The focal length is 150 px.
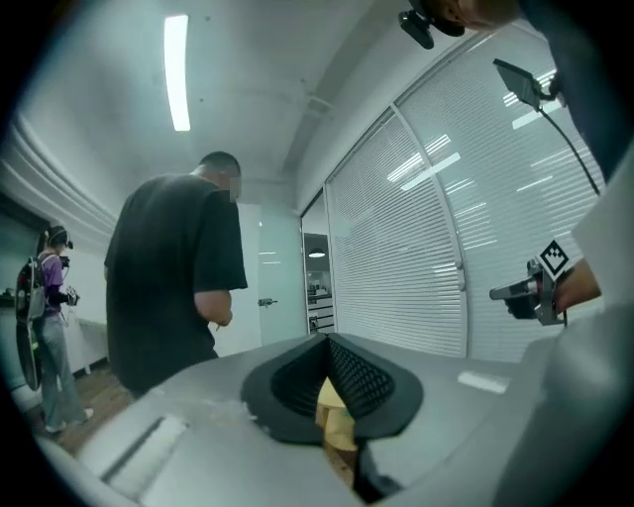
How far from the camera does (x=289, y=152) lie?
232.5cm

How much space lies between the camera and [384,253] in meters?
0.963

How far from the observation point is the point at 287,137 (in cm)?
187.3

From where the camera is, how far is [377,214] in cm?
101.3

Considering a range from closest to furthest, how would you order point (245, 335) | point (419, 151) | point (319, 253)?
point (419, 151), point (245, 335), point (319, 253)

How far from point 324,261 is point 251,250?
5.360 feet

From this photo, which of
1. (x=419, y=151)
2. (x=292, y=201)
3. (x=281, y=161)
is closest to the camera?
(x=419, y=151)

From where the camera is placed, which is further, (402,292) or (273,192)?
(273,192)

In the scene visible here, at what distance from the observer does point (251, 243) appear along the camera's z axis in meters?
2.151

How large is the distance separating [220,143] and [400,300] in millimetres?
3117

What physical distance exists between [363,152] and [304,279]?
1.844 metres

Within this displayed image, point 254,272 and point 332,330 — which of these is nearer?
point 254,272

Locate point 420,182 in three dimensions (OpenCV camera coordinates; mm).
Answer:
(568, -409, 700)

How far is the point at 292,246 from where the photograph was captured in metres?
2.182

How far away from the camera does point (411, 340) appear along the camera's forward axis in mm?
726

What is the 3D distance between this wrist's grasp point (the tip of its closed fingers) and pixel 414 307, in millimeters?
857

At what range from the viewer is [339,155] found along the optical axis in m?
1.384

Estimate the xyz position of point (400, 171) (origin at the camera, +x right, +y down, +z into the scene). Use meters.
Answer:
(0.518, -0.533, 0.813)

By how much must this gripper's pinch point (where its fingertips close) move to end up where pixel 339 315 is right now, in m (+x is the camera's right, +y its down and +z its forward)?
(0.189, 0.542, 1.300)

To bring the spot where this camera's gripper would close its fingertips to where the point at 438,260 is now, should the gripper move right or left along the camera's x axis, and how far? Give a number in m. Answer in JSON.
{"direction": "right", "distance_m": 0.585}

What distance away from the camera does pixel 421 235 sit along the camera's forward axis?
71.8cm

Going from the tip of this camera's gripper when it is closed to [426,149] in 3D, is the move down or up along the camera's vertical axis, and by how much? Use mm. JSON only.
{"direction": "up", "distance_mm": 658}

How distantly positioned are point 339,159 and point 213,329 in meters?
2.579

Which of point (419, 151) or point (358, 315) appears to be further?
point (358, 315)

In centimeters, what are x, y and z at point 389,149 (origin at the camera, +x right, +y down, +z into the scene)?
(49.3, -74.5, 86.1)

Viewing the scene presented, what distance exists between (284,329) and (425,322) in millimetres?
1557

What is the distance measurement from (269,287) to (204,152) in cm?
254.6
